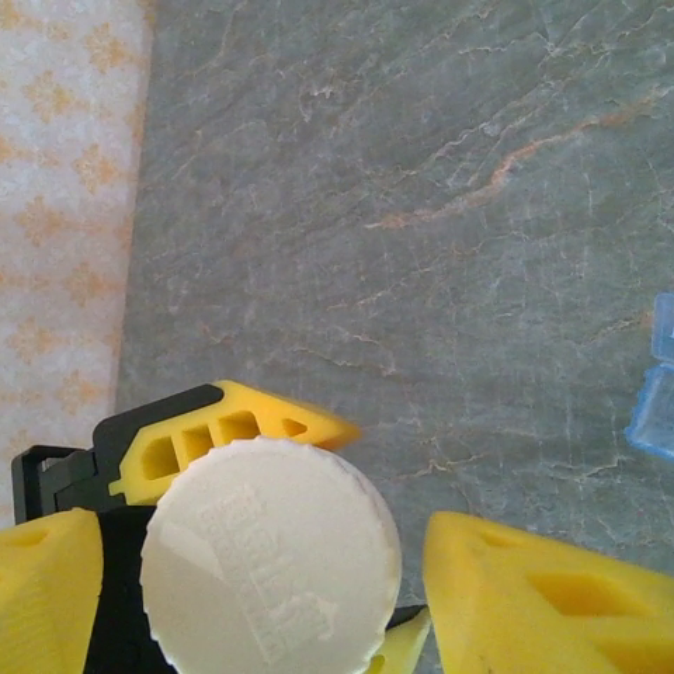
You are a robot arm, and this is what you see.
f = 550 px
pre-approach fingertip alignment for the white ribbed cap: 0.1 centimetres right, 0.7 centimetres down
